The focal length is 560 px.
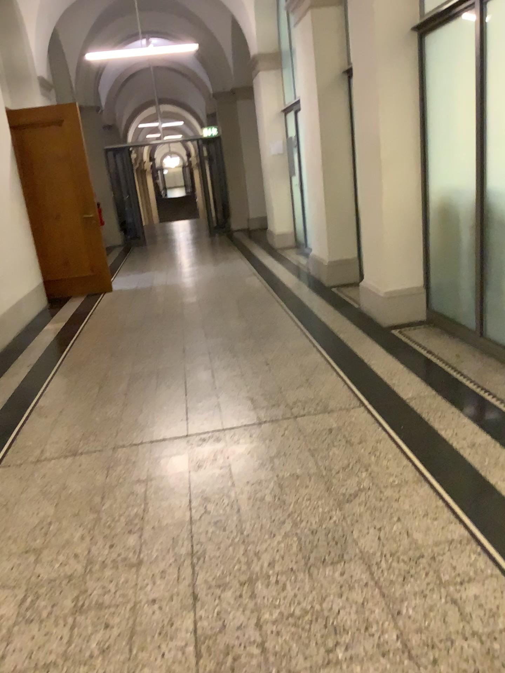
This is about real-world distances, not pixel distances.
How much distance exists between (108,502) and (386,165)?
3176 millimetres

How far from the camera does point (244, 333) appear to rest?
4785 millimetres

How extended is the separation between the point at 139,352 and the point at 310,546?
9.49ft

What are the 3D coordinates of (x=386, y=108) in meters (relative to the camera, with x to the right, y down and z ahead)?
(0.99, -1.69, 4.17)

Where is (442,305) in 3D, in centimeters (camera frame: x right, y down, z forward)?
(143, -22, 425)

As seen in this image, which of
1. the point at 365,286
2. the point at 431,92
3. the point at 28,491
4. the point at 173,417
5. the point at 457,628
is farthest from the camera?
the point at 365,286

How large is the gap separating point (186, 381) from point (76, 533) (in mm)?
1698

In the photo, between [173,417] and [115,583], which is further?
[173,417]

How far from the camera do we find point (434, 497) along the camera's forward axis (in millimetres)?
2285

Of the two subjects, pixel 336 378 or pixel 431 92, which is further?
pixel 431 92

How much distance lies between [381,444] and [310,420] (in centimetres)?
47

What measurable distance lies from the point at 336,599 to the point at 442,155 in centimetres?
329

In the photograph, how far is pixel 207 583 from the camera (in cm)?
195

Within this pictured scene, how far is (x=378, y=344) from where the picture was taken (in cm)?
417

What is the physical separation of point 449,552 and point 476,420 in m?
1.07

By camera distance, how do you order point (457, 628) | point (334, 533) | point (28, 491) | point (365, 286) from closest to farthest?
point (457, 628) < point (334, 533) < point (28, 491) < point (365, 286)

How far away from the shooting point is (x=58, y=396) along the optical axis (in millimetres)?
3875

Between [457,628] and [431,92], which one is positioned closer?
[457,628]

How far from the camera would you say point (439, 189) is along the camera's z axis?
4.13m

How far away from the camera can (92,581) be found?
2027 millimetres

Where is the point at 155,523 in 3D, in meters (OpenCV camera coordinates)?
(-0.41, 0.79, 2.33)

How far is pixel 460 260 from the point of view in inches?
152

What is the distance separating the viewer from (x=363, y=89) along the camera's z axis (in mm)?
4180
